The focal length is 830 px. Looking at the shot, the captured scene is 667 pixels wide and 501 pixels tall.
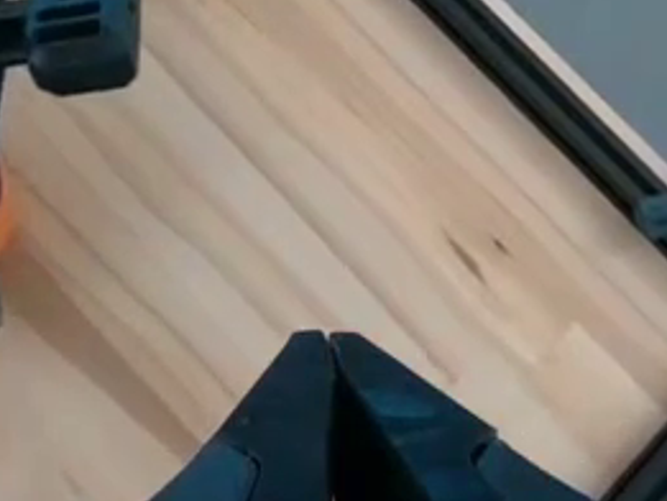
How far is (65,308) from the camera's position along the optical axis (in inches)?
16.05

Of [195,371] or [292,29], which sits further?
[292,29]

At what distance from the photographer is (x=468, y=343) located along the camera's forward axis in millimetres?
443

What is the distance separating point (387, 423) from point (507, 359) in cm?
37.8

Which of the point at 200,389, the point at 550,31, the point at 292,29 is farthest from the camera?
the point at 550,31

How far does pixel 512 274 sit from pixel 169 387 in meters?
0.19

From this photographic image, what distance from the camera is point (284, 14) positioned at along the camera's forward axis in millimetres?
458

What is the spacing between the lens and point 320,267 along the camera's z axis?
17.16 inches

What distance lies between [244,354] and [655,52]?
4.244 feet

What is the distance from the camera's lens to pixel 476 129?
0.47 meters

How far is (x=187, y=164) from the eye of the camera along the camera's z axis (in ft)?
1.42

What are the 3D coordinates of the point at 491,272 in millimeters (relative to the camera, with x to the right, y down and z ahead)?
(83, 11, 453)

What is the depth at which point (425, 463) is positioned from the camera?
7.2 cm

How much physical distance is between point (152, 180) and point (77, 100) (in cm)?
5.9

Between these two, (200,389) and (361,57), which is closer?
(200,389)

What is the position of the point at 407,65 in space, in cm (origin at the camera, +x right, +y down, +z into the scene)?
(4.0, -10.4, 46.6)

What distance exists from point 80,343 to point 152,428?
55 millimetres

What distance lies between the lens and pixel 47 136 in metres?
0.42

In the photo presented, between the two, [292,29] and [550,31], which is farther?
[550,31]

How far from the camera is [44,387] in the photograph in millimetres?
400

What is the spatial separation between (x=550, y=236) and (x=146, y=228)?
21.7cm

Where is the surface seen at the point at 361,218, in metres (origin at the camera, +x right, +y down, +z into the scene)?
(0.014, -0.017, 0.445)

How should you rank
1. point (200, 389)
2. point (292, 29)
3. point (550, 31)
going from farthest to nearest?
point (550, 31)
point (292, 29)
point (200, 389)
